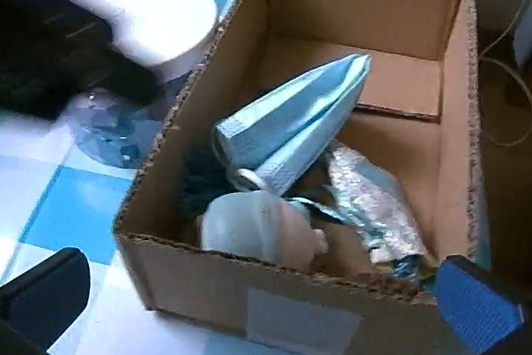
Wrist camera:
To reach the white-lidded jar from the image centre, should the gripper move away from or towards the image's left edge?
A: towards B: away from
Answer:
A
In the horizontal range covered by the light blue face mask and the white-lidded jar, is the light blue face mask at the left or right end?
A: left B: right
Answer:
B
